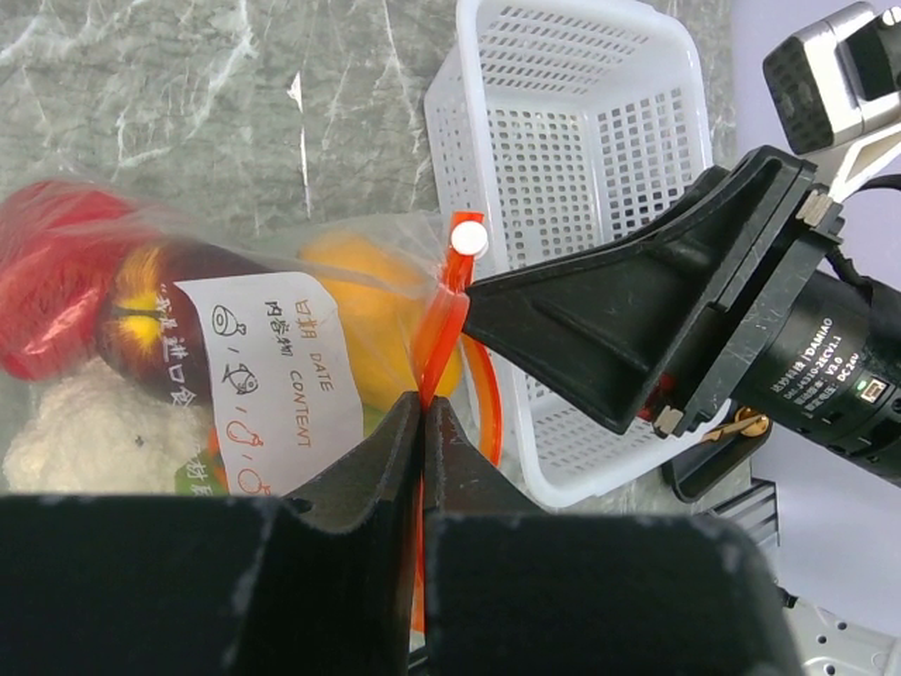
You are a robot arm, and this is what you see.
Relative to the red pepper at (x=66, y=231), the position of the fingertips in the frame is lower.
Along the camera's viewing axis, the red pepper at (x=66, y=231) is 25.6 cm out.
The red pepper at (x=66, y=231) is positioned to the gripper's left.
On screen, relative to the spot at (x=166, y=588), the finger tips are higher.
